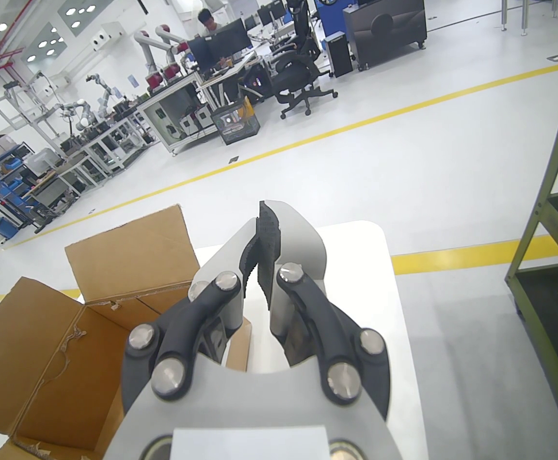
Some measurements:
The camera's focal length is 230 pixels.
### Is the spot at (405, 234) set back farther from the camera than the spot at (42, 226)? Answer yes or no.
No

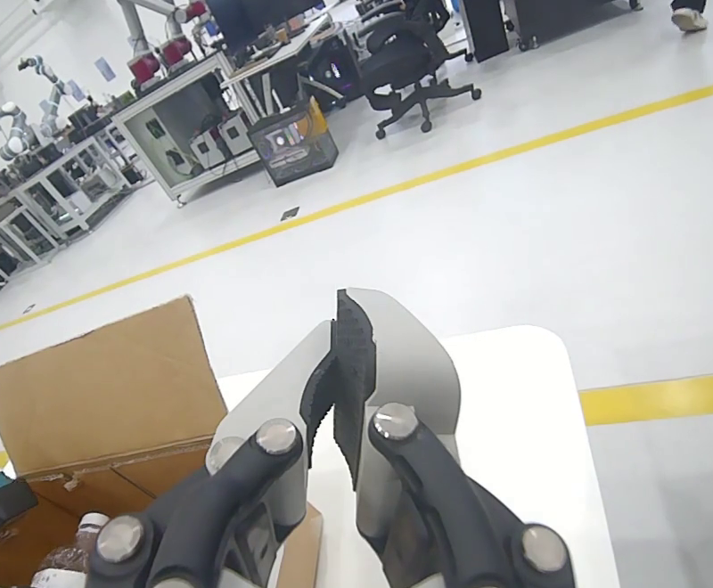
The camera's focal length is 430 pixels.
### Is the spot at (483, 28) set back farther from the camera than the spot at (373, 49)? Answer yes or no.
Yes

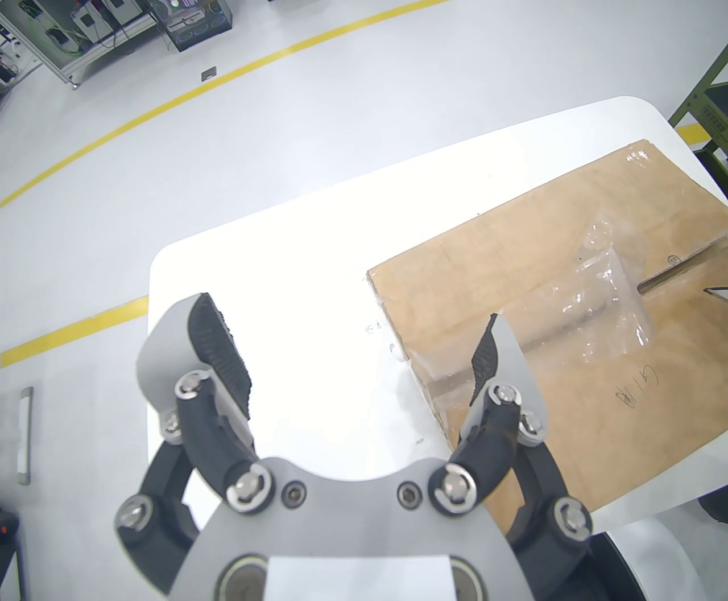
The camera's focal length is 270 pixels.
### Is the spot at (268, 287) set back farther from the camera than the spot at (140, 65)? Answer yes or no.
No

